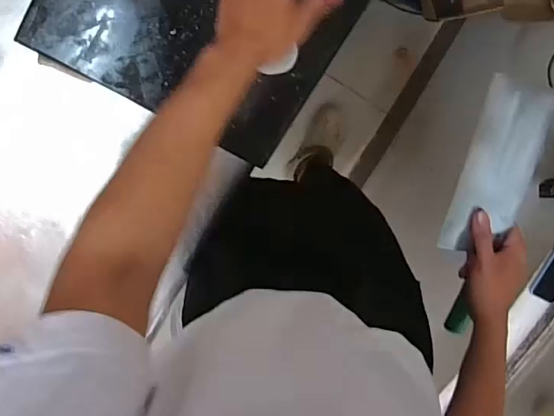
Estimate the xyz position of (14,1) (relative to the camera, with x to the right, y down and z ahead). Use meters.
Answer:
(-0.278, -0.217, 0.411)

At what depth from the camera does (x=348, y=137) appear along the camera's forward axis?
1.401 m

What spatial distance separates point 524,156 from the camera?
46.3 centimetres

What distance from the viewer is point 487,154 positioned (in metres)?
0.470

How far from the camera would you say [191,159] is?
36.5 centimetres

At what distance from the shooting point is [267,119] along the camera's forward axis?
1.621ft

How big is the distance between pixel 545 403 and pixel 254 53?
3.031 ft

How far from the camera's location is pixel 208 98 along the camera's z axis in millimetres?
376

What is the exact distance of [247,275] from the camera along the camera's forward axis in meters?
0.597

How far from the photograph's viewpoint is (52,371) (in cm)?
22.7

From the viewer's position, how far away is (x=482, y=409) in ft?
1.505

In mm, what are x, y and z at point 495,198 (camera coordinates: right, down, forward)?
(240, -9, 483)

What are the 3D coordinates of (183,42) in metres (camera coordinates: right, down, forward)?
(-0.093, -0.165, 0.448)
